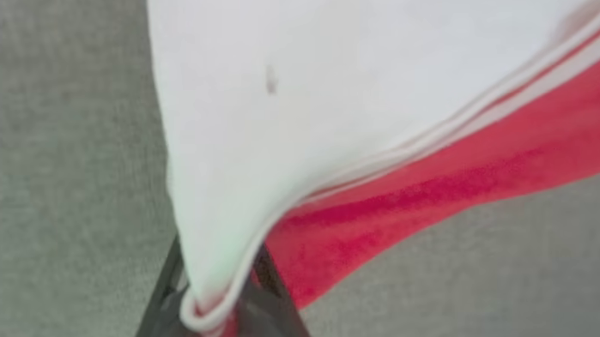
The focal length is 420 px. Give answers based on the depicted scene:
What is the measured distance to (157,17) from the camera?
10.8 centimetres

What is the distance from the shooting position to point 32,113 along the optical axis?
108 mm

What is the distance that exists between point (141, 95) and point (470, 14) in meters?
0.10

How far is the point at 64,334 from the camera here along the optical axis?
0.13 m

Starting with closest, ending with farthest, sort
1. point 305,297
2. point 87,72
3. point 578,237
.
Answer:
1. point 87,72
2. point 305,297
3. point 578,237

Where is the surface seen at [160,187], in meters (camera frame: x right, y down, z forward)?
(-0.043, 0.006, 0.124)

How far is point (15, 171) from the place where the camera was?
11.0cm

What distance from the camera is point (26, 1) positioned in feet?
0.34

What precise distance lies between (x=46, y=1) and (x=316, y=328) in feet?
0.45

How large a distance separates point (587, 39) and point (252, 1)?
0.10 m

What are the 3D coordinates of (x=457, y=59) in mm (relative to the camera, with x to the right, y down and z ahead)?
(43, -30, 126)

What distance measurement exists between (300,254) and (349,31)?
6.5 cm

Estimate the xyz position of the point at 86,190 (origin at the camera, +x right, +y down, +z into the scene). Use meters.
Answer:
(-0.064, 0.007, 0.118)

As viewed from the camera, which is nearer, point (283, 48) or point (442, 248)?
point (283, 48)

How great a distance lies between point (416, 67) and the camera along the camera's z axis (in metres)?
0.12

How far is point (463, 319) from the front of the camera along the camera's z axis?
6.69 inches

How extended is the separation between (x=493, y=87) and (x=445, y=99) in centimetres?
1.4

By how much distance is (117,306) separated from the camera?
131mm

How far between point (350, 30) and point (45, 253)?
0.367 feet

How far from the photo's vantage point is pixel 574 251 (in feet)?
0.57

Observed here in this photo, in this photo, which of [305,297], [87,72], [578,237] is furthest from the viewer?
[578,237]

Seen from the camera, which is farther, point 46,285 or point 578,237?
point 578,237
